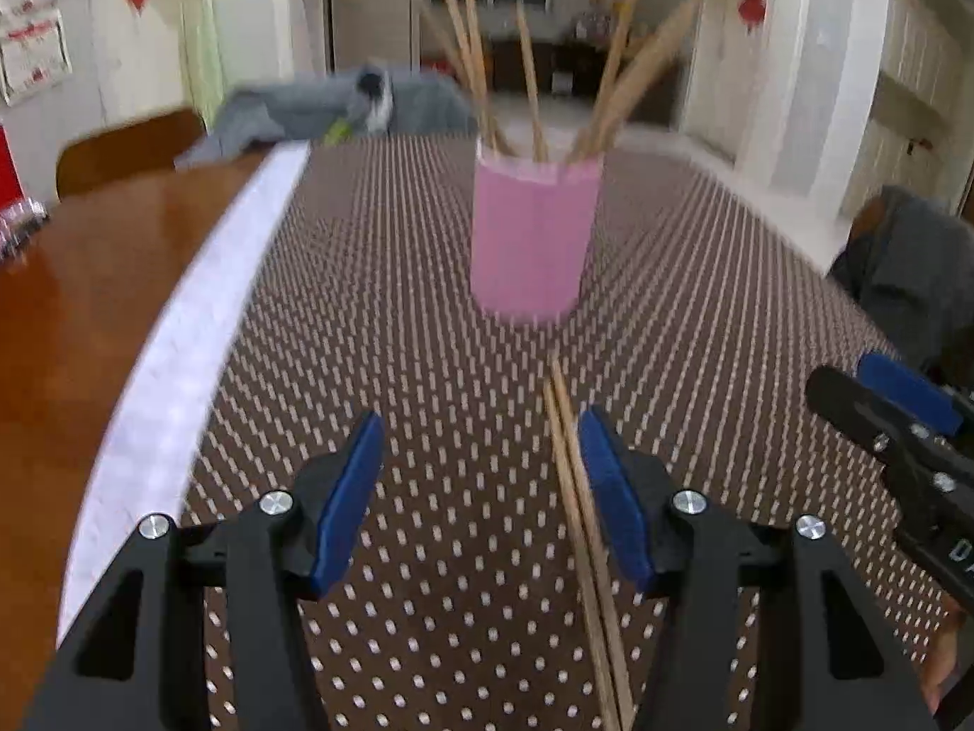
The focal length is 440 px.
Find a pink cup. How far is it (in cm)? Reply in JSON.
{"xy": [532, 215], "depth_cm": 24.4}
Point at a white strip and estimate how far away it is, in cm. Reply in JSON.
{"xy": [142, 468], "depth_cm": 17.8}
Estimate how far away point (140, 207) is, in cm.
43.6
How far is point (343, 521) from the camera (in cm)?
7.9
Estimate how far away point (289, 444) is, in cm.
20.8
